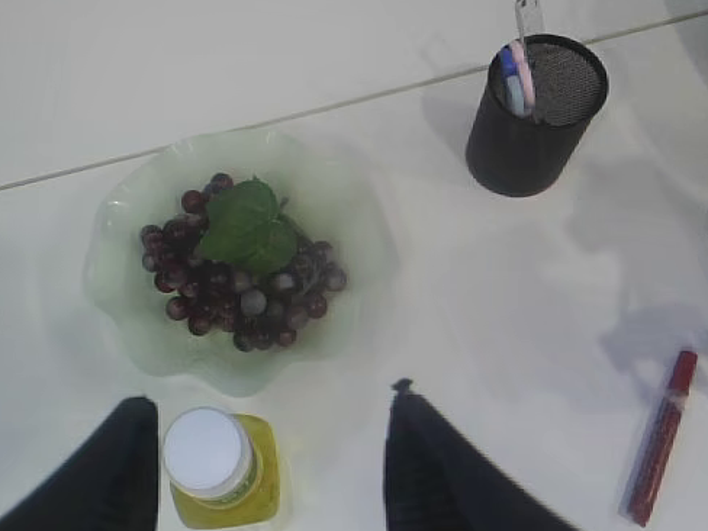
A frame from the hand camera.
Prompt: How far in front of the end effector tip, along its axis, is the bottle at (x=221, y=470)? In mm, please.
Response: 171 millimetres

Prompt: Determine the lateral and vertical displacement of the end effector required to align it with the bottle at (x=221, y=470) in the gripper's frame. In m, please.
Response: 0.020 metres left, 0.135 metres down

